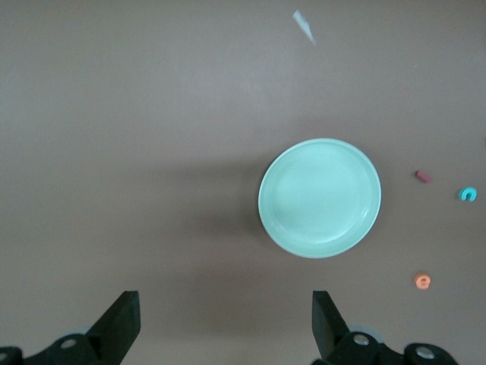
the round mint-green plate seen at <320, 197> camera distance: 48.9 cm.
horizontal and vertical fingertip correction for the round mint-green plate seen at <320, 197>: 13.4 cm right, 1.5 cm up.
